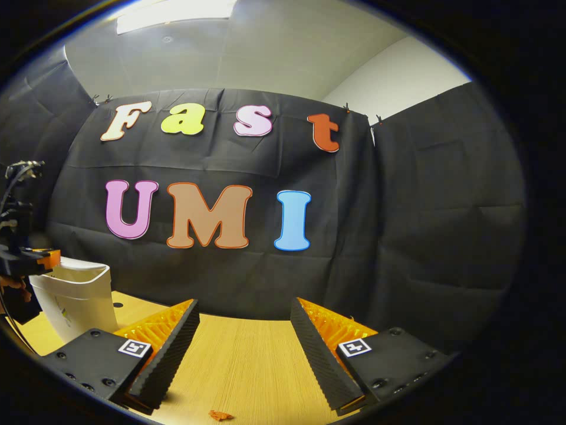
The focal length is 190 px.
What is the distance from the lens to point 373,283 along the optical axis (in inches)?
33.16

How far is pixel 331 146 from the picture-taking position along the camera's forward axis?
0.978 metres

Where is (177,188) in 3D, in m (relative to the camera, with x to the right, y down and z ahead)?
(-0.454, -0.134, 0.761)

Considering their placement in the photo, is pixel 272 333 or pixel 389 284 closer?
pixel 272 333

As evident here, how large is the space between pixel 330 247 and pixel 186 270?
0.636 meters

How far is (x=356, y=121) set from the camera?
1065 mm

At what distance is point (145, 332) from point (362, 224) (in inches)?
36.90

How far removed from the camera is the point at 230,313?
0.722 meters

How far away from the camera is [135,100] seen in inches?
32.72

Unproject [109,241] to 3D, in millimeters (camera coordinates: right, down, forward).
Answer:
(-786, 133, 616)

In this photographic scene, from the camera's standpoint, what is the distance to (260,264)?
0.782m

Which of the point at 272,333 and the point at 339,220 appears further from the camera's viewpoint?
the point at 339,220

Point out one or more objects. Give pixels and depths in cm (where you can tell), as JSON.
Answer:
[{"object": "garbage bin", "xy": [75, 301]}, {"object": "table", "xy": [246, 366], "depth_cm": 35.6}]

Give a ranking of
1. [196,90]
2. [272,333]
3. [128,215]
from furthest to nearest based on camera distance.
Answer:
[196,90] → [128,215] → [272,333]

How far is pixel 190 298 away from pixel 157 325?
775 mm

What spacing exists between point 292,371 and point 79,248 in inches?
43.26

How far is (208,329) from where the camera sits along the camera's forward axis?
1.739 feet

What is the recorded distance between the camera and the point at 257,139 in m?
0.905
